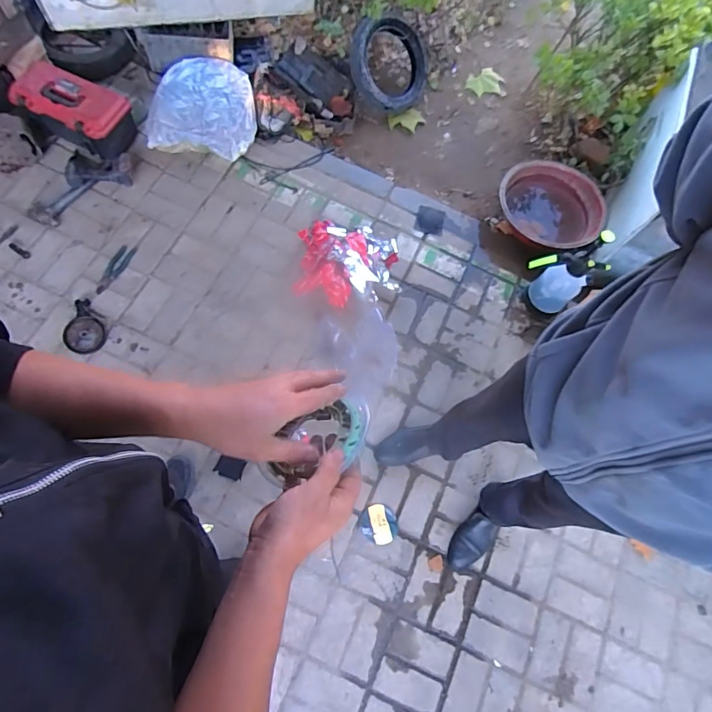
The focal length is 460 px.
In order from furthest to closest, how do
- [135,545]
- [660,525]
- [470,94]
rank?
[470,94], [660,525], [135,545]

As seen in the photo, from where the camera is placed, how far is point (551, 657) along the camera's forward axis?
4.168 feet

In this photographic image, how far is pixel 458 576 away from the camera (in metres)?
1.325

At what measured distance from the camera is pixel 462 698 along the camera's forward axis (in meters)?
1.228

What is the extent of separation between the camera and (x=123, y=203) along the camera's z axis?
162.7 centimetres

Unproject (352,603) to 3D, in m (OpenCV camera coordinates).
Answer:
(-0.011, 0.692, 1.283)

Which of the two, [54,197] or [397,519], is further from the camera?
[54,197]

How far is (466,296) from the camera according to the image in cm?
165.4

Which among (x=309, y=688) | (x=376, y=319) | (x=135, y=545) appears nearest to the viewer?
(x=135, y=545)

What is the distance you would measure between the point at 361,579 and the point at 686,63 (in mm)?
1973

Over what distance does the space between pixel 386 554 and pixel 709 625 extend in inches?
38.06

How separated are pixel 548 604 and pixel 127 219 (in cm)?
182.6

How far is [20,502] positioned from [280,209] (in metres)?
1.604

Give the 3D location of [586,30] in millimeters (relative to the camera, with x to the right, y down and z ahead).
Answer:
(853, -1205, 1701)

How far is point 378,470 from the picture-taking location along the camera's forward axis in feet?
4.634

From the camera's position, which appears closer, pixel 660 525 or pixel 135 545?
pixel 135 545

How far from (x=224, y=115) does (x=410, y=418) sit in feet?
4.127

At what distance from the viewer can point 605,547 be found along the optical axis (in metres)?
1.390

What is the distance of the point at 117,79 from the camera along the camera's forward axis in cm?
182.4

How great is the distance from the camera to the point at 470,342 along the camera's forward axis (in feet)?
5.268

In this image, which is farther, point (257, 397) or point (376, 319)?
point (376, 319)

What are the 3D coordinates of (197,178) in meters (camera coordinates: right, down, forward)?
(-0.583, -0.652, 1.685)

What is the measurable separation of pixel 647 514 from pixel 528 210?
1.770 meters
